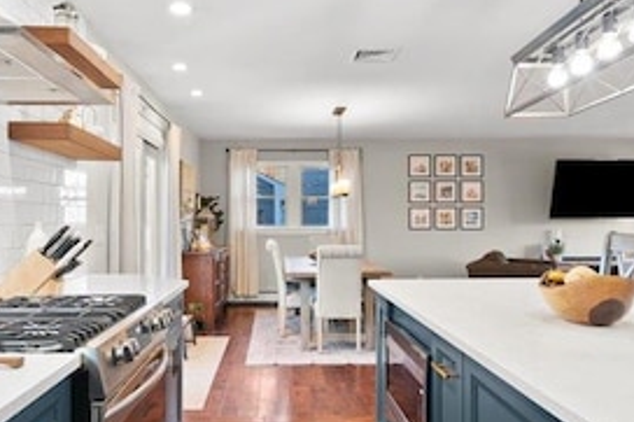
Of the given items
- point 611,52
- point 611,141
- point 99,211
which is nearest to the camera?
point 611,52

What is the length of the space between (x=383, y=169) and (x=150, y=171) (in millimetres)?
4047

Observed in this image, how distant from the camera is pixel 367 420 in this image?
3.30 metres

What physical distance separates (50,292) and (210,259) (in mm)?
4237

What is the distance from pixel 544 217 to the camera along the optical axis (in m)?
8.64

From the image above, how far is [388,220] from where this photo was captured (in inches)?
334

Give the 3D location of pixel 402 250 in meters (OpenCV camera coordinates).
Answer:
(1.21, 0.60, 8.51)

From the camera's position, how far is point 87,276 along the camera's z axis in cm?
288

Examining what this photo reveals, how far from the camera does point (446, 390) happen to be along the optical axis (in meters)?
1.64

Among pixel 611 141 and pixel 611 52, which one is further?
pixel 611 141

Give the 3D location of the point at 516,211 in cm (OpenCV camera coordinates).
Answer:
(287, 2, 861)

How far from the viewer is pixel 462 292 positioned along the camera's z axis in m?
2.31

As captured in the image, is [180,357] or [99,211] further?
[99,211]

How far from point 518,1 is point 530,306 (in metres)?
1.93

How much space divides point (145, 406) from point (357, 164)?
7.01m

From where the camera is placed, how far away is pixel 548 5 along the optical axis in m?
3.28

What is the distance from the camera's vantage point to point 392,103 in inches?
233

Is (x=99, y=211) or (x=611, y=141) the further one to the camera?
(x=611, y=141)

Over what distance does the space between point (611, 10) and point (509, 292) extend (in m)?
1.08

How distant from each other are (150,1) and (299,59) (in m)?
1.42

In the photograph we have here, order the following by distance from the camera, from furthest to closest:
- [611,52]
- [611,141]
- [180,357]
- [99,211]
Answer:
[611,141] → [99,211] → [180,357] → [611,52]

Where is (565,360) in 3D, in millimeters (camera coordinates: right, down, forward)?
(512, 313, 1226)

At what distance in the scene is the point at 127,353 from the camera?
1.41 metres
